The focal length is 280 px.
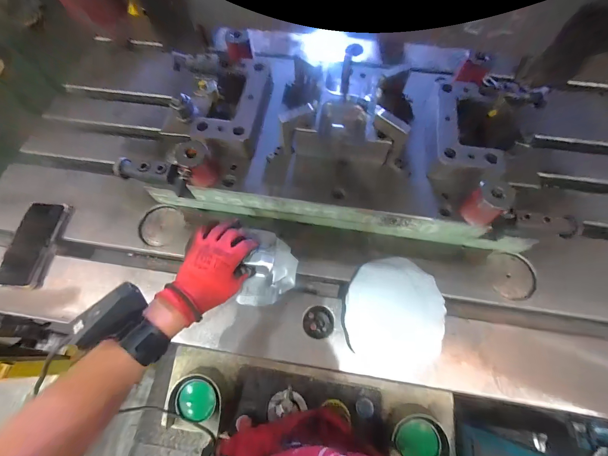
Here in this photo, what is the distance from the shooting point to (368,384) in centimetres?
48.7

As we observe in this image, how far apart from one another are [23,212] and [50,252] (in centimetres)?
9.7

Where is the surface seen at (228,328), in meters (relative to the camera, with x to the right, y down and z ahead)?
(-0.125, 0.168, 0.464)

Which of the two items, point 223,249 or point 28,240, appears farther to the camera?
point 28,240

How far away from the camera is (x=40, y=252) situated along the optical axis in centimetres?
51.2

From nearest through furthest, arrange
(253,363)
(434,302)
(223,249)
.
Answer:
(223,249) < (434,302) < (253,363)

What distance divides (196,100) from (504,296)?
682 millimetres

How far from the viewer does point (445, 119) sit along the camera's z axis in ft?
1.512

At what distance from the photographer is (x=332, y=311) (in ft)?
1.550

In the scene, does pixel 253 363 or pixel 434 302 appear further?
pixel 253 363

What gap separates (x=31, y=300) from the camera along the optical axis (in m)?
0.489

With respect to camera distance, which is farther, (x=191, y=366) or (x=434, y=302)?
(x=191, y=366)

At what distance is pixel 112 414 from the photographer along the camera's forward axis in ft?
0.954

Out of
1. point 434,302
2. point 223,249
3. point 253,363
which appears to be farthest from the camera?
point 253,363

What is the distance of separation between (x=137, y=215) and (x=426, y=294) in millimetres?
549

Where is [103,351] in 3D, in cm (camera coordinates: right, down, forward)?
(-20.7, 12.8, 28.8)

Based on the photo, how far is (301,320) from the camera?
0.473 meters

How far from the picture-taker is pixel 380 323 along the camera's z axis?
458mm

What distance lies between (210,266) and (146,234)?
0.813ft

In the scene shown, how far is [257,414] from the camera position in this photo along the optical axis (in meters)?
0.485

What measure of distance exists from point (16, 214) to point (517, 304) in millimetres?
922

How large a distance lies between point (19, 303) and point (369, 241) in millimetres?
626

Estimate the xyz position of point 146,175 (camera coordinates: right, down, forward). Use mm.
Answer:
(-269, -90, 475)
